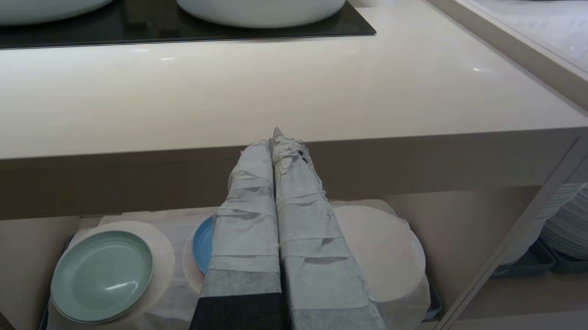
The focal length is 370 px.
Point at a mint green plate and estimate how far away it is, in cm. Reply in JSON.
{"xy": [103, 274], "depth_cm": 72.4}
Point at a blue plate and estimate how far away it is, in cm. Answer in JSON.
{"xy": [202, 235], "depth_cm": 77.3}
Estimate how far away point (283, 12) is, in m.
0.573
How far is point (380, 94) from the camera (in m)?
0.449
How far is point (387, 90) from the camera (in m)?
0.459
